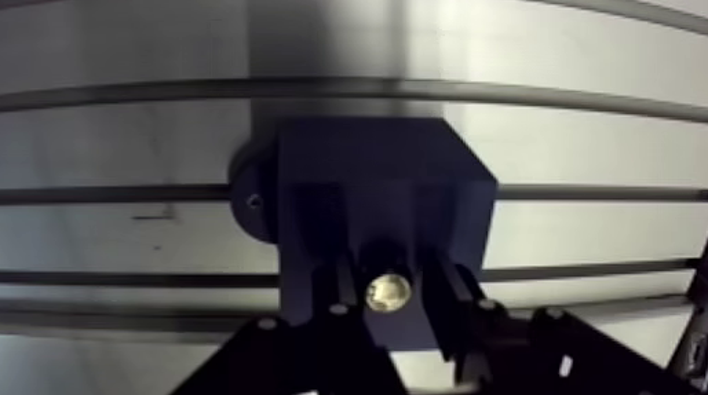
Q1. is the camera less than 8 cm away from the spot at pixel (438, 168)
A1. No

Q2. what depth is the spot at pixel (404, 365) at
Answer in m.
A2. 0.292 m

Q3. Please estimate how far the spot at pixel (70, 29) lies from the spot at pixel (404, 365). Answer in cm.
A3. 24.7 cm

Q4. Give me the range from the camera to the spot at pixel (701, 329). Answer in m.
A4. 0.314 m

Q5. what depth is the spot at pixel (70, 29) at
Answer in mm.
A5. 197 mm

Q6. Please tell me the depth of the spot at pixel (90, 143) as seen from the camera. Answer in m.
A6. 0.221 m

